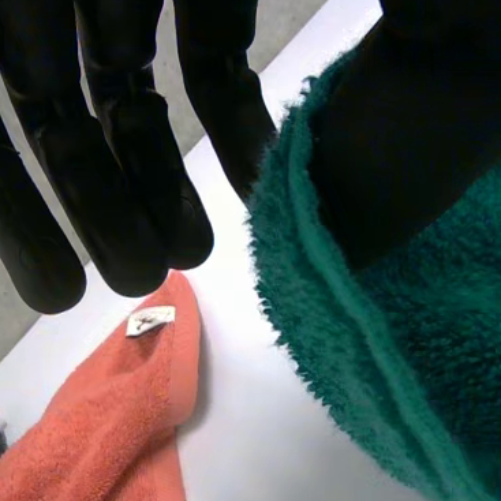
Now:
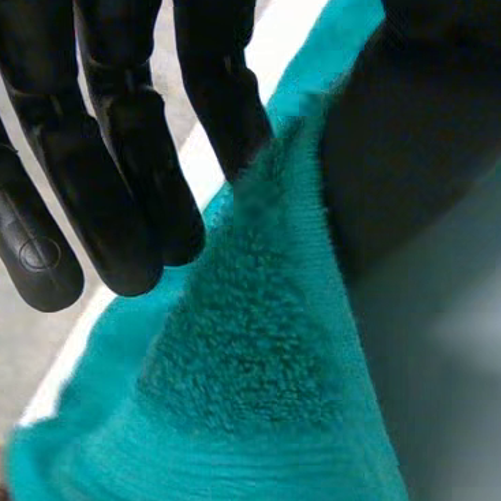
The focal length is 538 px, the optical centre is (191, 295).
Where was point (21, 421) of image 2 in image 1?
out of view
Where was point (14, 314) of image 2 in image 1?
out of view
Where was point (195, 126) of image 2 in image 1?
hidden
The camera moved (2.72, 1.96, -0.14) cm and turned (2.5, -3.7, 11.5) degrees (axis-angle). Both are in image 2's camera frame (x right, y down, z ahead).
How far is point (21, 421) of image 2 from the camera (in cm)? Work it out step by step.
In image 1: out of view, so can't triangulate
Estimated depth ≈ 64.7 cm
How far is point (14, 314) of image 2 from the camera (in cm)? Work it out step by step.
In image 1: out of view, so can't triangulate
Estimated depth ≈ 64.5 cm
